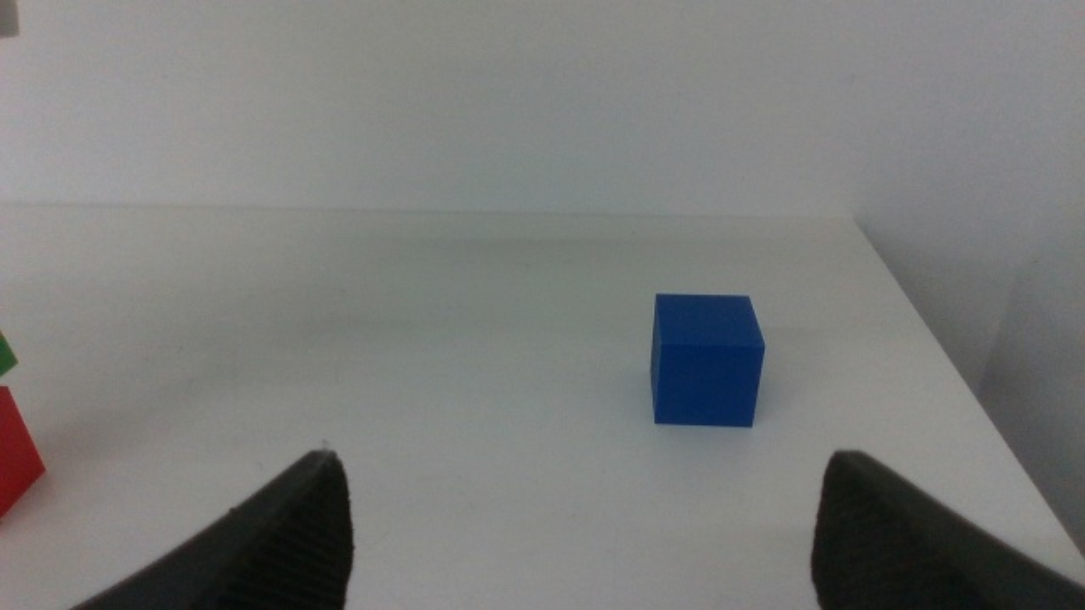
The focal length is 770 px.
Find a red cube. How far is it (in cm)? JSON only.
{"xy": [21, 460], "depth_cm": 34.6}
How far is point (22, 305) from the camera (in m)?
0.491
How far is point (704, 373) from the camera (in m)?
0.374
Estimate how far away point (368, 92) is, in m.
0.605
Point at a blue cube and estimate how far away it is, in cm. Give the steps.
Location: (706, 332)
Endpoints: (707, 295), (707, 424)
Size in the image = 424 - 295 = 129 px
Real size ≈ 6.6 cm
Distance from the camera = focal length * real size / size in the image = 770 * 6.6 / 129 = 39.4 cm
